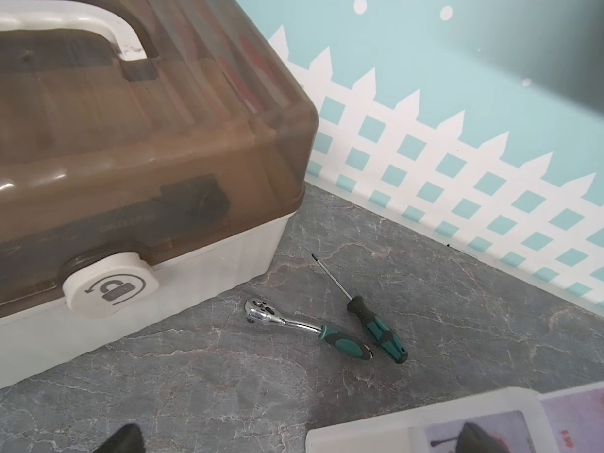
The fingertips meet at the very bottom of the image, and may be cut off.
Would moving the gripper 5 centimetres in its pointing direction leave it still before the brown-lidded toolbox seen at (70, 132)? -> yep
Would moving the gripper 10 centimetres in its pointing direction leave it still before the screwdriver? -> yep
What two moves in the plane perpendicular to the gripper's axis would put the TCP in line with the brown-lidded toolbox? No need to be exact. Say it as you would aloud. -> eleven centimetres left, seven centimetres up
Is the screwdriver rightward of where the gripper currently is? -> yep
